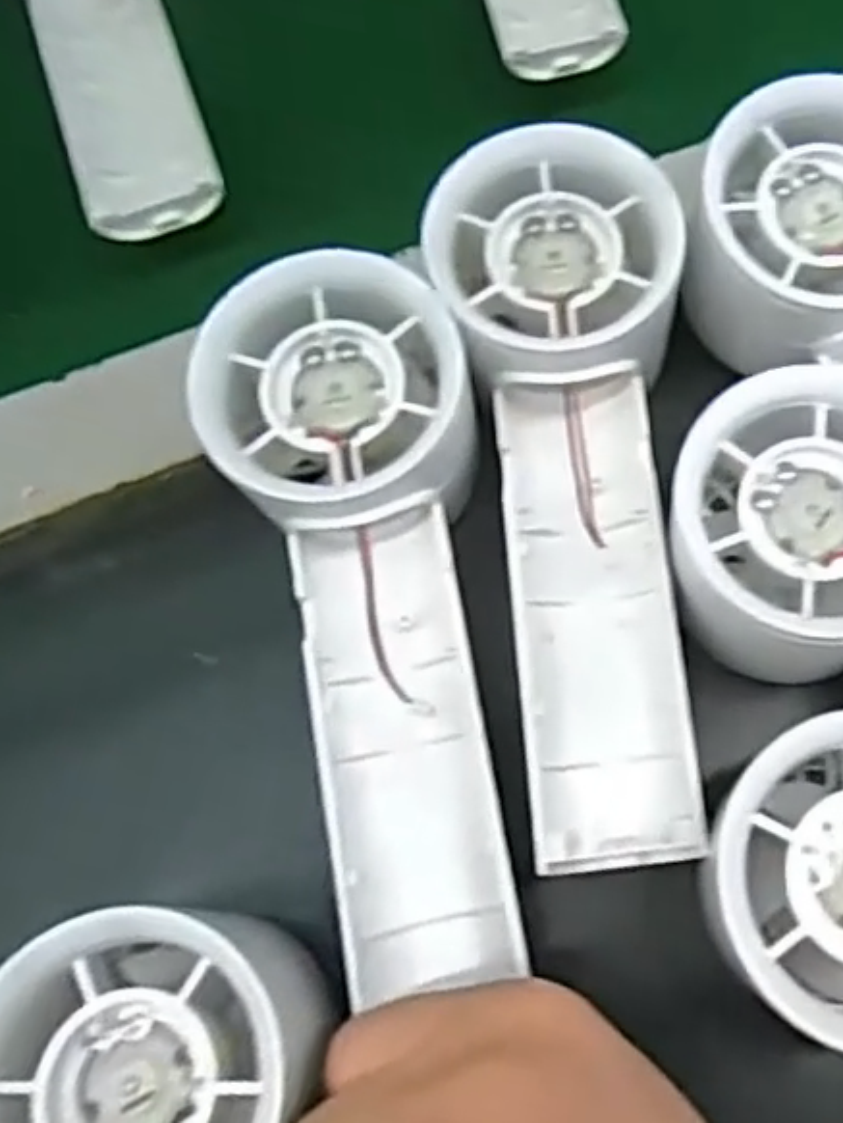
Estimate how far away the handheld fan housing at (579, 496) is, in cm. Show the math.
Endpoints: (551, 121), (579, 875)
Actual span ≈ 16.3 cm
Span in the image = √((579 − 551)² + (875 − 121)²) = 755 px
Focal length ≈ 1150 px
Depth = focal length × actual span / span in the image = 1150 × 16.3 / 755 = 24.8 cm
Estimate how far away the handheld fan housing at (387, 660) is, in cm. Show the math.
Endpoints: (293, 253), (476, 984)
Actual span ≈ 15.6 cm
Span in the image = √((476 − 293)² + (984 − 253)²) = 754 px
Depth = focal length × actual span / span in the image = 1150 × 15.6 / 754 = 23.8 cm
